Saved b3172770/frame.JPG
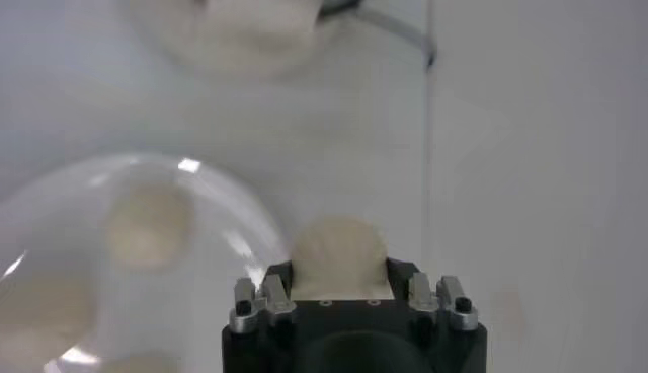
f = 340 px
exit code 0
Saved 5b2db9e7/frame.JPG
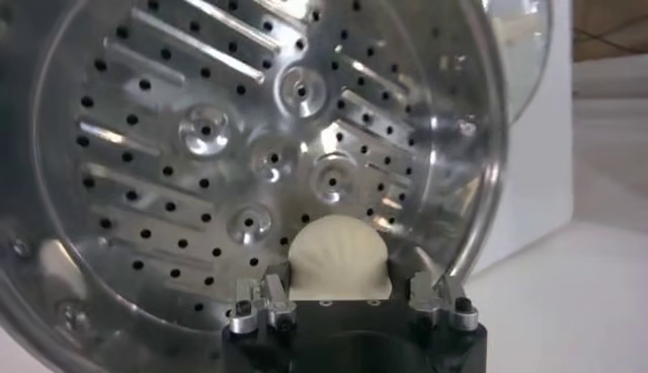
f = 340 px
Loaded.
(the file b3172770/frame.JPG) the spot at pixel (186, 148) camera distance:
41.2 cm.
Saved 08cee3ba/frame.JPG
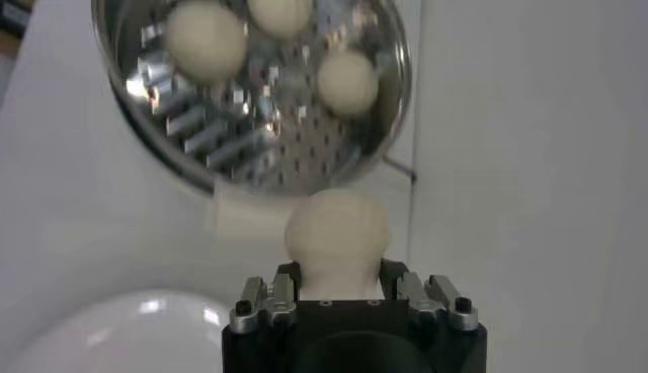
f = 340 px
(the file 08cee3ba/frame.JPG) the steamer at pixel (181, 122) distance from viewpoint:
30.9 cm.
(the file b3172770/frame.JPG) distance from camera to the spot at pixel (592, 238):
43.9 cm.
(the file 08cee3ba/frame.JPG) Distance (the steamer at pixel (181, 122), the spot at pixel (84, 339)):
28.2 cm.
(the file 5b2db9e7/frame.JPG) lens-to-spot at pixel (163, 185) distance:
21.6 cm.
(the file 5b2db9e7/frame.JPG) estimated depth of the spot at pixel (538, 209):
55.7 cm.
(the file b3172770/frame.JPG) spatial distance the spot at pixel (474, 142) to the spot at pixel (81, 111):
47.5 cm.
